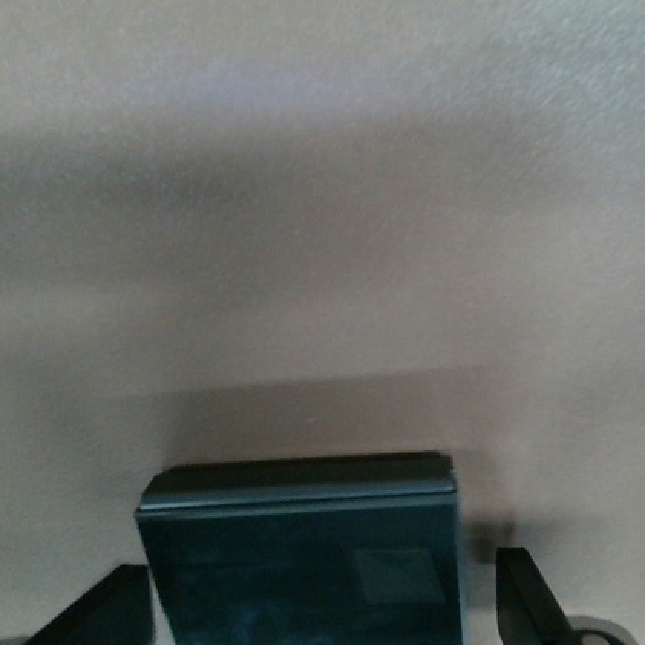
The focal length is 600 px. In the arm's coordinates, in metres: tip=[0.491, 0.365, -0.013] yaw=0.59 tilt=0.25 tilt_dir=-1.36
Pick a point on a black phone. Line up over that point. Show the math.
Black phone: at (305, 590)
Going straight down, the gripper lands at: (323, 561)
Offset right in the image ≈ 0.000 m
Offset up in the image ≈ 0.014 m (measured parallel to the ground, though from here the point appears below the landing spot)
Image right, in the arm's axes = (cos(yaw), sin(yaw)) = (cos(0.59), sin(0.59)) = (0.831, 0.556)
Image up, in the arm's axes = (-sin(yaw), cos(yaw)) = (-0.556, 0.831)
Move = offset right × image right + offset up × image up = 0.000 × (0.831, 0.556) + 0.014 × (-0.556, 0.831) = (-0.008, 0.012) m
Target = tip + move = (0.491, 0.365) + (-0.008, 0.012) = (0.483, 0.377) m
Distance to move = √((-0.008)² + 0.012²) = 0.014 m
Lined up before moving (within 0.02 m)? 0.014 < 0.02, so yes
